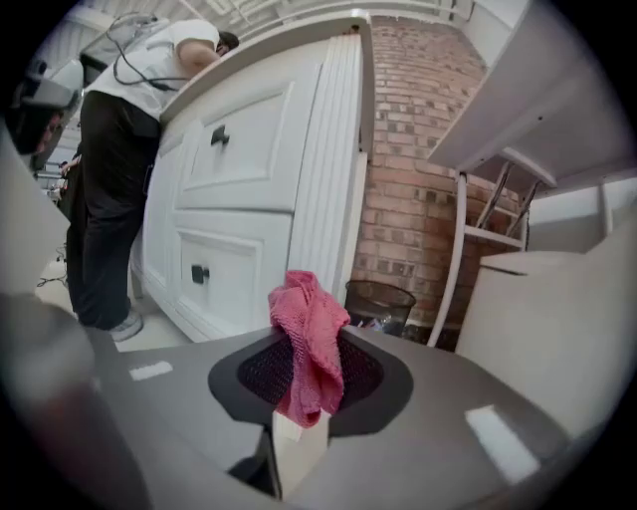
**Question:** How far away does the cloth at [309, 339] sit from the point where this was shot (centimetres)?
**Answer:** about 8 centimetres

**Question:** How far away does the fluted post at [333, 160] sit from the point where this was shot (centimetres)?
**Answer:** about 14 centimetres

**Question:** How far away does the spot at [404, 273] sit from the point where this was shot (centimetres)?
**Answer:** about 56 centimetres

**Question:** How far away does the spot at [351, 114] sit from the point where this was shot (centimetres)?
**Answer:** about 13 centimetres

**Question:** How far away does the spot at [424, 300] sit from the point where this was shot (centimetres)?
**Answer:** about 54 centimetres

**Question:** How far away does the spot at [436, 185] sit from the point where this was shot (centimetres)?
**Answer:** about 50 centimetres

